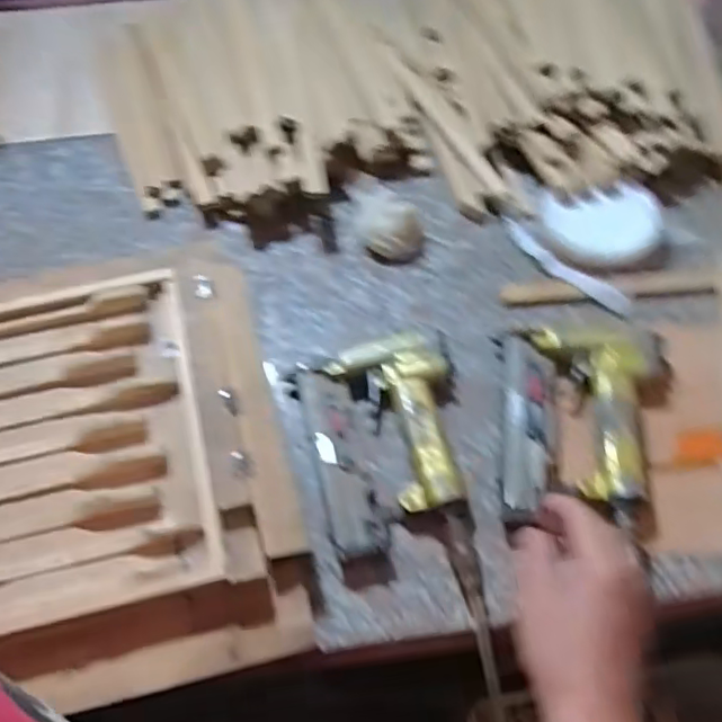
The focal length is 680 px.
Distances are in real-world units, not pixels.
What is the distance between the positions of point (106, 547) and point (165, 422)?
4.28 inches

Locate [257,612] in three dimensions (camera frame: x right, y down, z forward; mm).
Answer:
(-78, 190, 506)

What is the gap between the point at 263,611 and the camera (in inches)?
19.92

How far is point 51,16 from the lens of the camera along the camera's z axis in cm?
85.3

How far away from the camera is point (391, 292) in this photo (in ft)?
2.29

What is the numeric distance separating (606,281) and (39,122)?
0.67 meters

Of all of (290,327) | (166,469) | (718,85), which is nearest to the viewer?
(166,469)

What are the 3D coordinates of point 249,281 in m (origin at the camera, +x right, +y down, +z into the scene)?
(-0.116, -0.081, 0.706)

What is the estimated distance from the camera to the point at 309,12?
900 mm

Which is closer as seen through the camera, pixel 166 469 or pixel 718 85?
pixel 166 469

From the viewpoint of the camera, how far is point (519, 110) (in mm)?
773

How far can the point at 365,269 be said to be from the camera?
71.7 cm

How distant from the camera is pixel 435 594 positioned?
0.55 meters

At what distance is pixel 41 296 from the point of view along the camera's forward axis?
0.62m

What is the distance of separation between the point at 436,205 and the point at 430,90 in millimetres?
146

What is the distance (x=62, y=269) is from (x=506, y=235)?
1.499 ft

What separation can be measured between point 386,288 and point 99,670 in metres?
0.43

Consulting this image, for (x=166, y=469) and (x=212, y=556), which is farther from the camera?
(x=166, y=469)

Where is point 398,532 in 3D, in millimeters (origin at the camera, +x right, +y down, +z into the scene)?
(31, 145, 571)

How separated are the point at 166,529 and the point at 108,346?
0.19 metres

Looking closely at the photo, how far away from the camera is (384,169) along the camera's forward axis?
0.76m

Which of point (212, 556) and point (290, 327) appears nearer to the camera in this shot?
point (212, 556)

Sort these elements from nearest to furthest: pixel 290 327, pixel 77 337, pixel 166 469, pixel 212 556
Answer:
pixel 212 556 < pixel 166 469 < pixel 77 337 < pixel 290 327
